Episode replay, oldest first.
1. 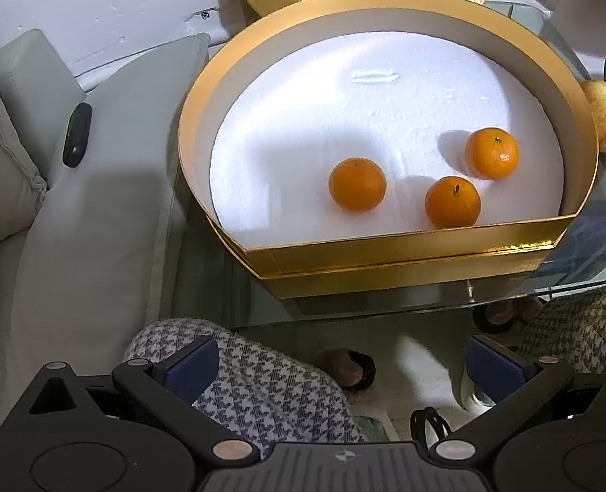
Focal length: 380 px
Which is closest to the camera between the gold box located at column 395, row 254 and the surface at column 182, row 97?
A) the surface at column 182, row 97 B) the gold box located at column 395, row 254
B) the gold box located at column 395, row 254

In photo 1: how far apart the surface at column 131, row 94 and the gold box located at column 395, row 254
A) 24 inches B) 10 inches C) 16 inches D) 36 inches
C) 16 inches

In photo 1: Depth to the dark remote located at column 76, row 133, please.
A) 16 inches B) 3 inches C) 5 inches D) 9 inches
A) 16 inches

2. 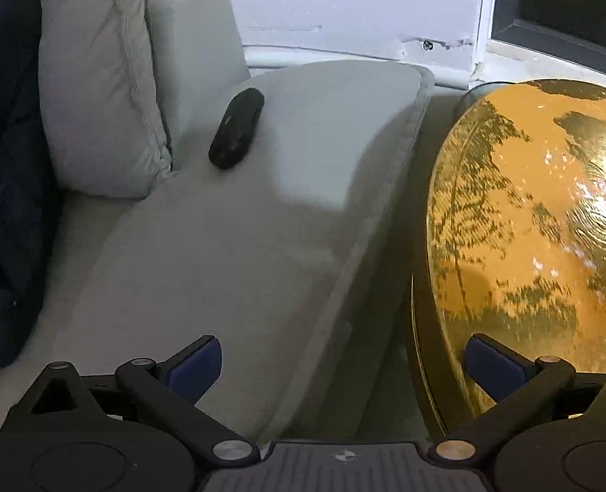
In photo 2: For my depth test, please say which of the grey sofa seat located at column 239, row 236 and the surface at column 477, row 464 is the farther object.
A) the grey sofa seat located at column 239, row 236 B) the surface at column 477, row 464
A) the grey sofa seat located at column 239, row 236

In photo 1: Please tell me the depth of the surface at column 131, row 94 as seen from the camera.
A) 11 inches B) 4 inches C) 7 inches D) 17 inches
D) 17 inches

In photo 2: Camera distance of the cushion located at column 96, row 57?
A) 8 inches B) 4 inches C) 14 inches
C) 14 inches

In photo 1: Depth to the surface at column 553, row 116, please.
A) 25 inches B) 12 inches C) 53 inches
B) 12 inches

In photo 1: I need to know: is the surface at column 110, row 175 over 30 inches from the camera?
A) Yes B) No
B) No

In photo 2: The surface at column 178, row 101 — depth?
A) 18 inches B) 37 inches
A) 18 inches

